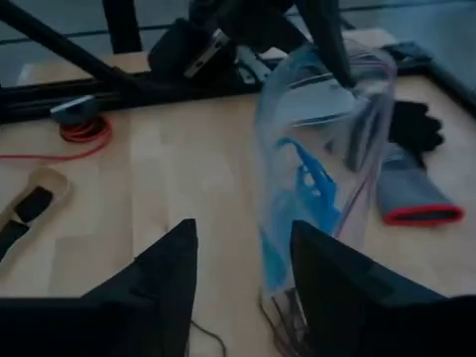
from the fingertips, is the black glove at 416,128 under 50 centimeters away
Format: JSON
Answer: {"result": true}
